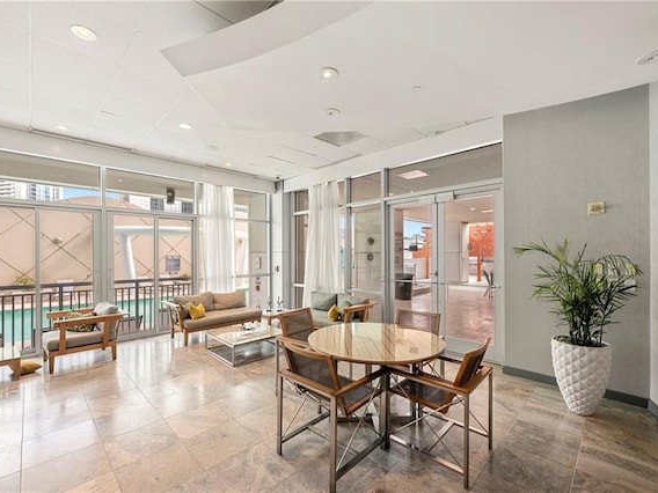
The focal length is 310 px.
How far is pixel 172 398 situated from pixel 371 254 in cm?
389

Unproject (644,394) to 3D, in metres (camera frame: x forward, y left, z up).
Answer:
(3.03, -3.05, -1.42)

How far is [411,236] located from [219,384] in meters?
3.61

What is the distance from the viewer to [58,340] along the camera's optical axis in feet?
13.1

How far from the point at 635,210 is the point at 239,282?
681 cm

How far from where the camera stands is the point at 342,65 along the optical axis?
246cm

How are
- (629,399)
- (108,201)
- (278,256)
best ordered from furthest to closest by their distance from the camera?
(278,256)
(108,201)
(629,399)

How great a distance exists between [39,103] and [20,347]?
356 cm

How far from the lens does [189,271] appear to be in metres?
6.42

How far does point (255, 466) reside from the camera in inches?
87.1

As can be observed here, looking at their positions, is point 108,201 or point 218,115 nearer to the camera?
point 218,115

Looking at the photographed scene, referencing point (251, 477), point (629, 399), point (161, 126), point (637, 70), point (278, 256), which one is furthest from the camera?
point (278, 256)

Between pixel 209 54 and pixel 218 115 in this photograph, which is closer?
pixel 209 54

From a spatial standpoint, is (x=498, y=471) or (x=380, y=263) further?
(x=380, y=263)

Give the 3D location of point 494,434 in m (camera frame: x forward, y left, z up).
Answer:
(2.61, -1.37, -1.57)

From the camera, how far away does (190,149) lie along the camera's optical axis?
5421 millimetres

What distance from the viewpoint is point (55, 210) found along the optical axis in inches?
195

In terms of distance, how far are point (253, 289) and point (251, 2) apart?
6143 mm

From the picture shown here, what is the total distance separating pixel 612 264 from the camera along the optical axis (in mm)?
3173

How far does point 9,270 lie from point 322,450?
17.5 ft

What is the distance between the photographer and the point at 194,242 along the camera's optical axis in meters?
6.45

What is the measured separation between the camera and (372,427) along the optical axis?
2701mm

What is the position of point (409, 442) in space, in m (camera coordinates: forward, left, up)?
(2.46, -0.63, -1.54)
